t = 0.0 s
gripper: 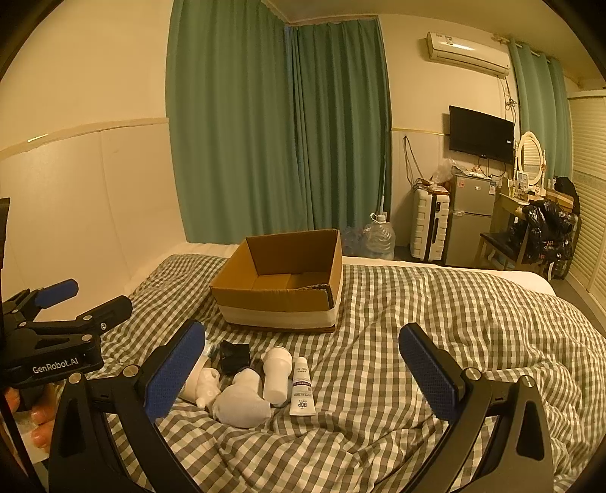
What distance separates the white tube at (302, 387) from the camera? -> Roughly 0.286 m.
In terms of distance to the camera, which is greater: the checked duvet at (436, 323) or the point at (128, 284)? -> The point at (128, 284).
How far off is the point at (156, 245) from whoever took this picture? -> Roughly 0.795 m.
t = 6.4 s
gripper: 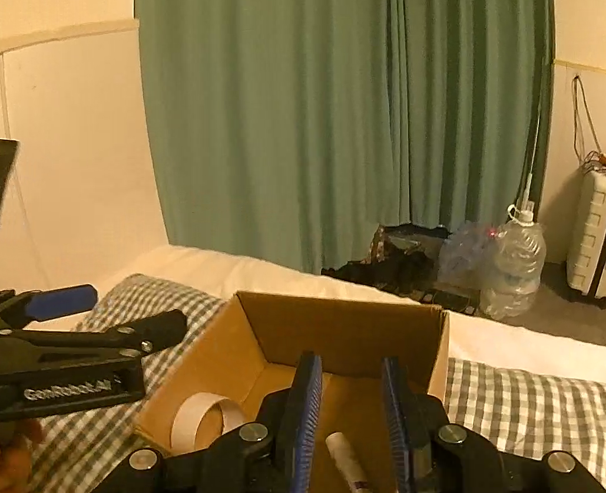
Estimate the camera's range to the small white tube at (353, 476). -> Roughly 0.265 m.
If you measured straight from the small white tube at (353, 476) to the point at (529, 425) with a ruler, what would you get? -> Roughly 0.176 m.
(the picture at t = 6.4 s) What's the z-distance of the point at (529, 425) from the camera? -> Roughly 0.264 m.
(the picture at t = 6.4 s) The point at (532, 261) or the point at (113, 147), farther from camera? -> The point at (532, 261).
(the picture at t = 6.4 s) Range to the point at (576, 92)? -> Roughly 1.385 m.
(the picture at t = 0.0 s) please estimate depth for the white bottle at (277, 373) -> Roughly 0.303 m.
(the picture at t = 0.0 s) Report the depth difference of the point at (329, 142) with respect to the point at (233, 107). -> Roughly 0.962 m.
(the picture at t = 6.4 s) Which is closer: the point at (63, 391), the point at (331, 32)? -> The point at (63, 391).
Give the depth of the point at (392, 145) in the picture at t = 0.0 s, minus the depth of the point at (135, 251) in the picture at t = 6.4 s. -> 1.124 m.
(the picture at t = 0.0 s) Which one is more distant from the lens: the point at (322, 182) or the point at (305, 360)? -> The point at (322, 182).
